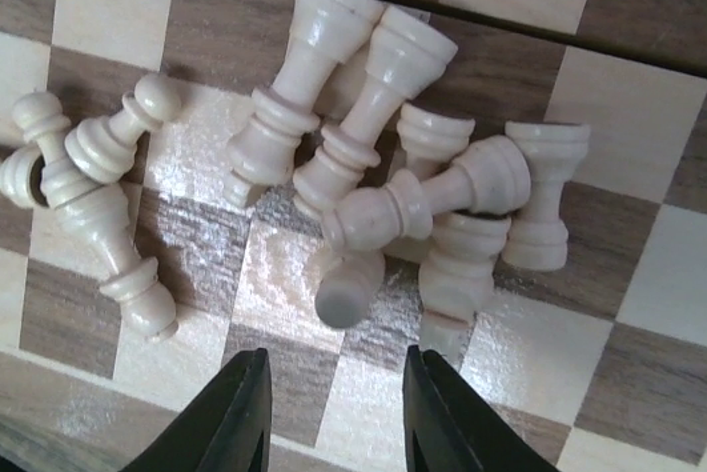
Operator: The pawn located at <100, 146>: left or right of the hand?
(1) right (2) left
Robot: 2
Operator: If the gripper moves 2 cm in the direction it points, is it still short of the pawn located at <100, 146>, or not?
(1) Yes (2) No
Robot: 1
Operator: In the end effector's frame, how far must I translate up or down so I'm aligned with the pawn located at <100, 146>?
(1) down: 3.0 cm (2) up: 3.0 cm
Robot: 2
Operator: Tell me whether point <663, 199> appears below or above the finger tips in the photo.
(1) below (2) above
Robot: 2
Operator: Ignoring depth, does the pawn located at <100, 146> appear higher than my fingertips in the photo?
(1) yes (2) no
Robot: 1
